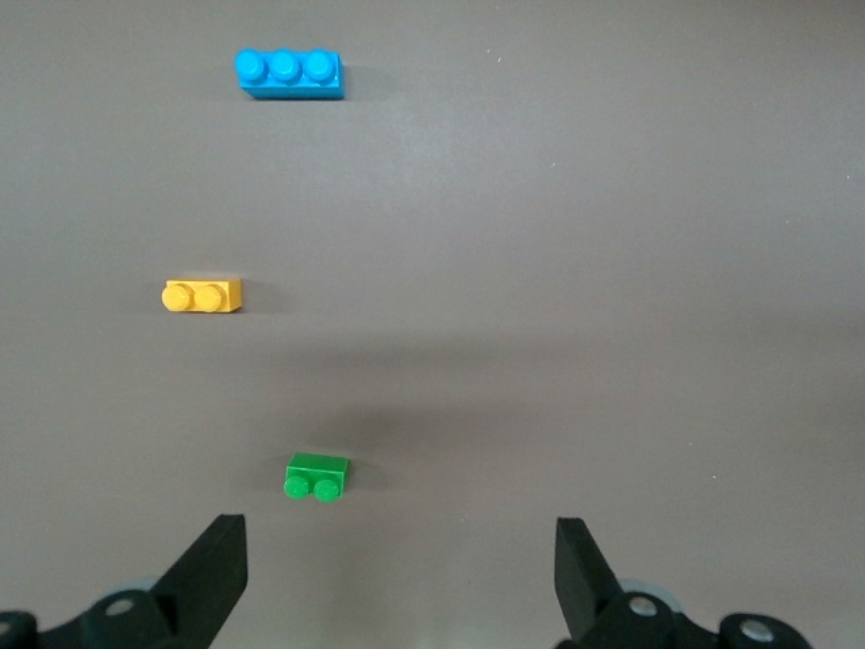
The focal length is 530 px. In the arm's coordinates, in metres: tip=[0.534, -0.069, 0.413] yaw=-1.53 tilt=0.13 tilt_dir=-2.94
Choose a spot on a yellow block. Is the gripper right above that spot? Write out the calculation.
Yellow block: at (199, 296)
Where the gripper would land: (418, 305)
Error right in the image ~ -0.215 m
Error up in the image ~ 0.023 m
Image right, in the arm's axes = (cos(yaw), sin(yaw)) = (cos(-1.53), sin(-1.53)) = (0.041, -0.999)
Image up, in the arm's axes = (-sin(yaw), cos(yaw)) = (0.999, 0.041)
Move = error right * image right + error up * image up = -0.215 * (0.041, -0.999) + 0.023 * (0.999, 0.041) = (0.014, 0.216) m
Target = tip + move = (0.534, -0.069) + (0.014, 0.216) = (0.548, 0.147) m
Length of the move = sqrt(0.014**2 + 0.216**2) = 0.216 m
Lined up (within 0.02 m)? 0.216 >= 0.02, so no
